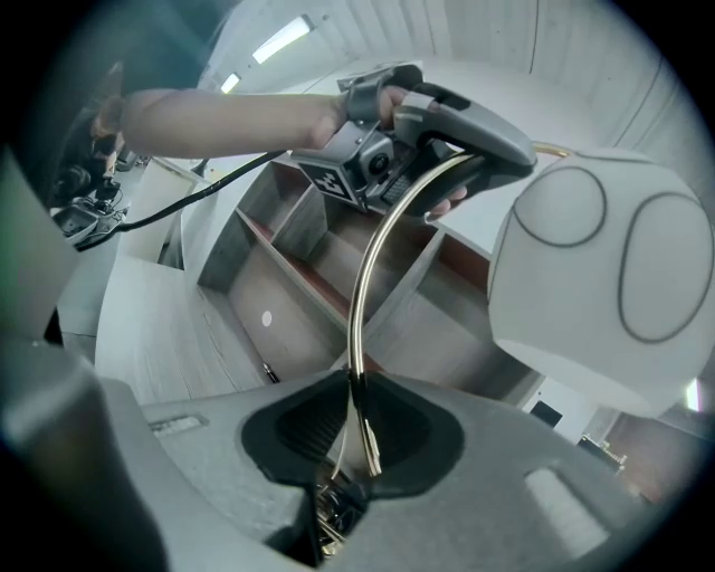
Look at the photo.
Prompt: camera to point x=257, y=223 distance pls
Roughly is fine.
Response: 20 inches

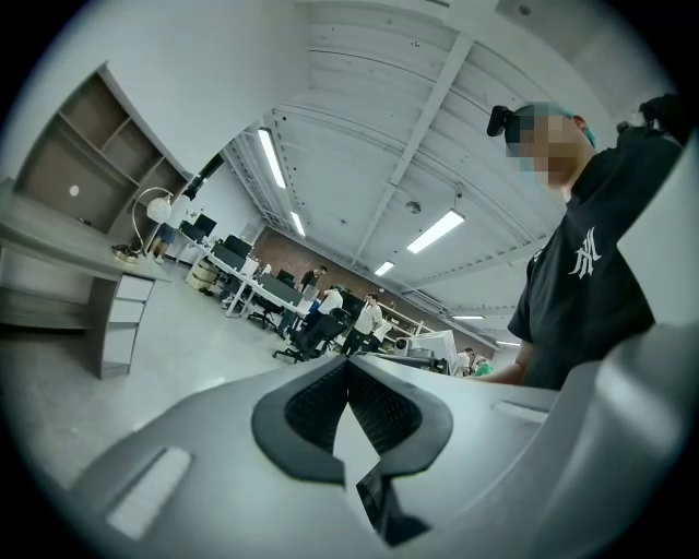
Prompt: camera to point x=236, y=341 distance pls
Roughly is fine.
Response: 80 inches

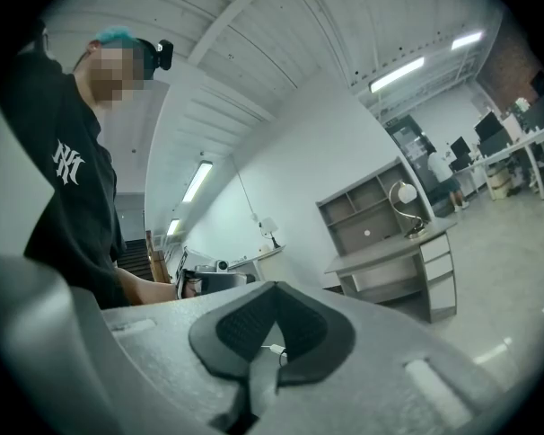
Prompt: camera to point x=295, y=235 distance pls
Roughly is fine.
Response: 65 inches

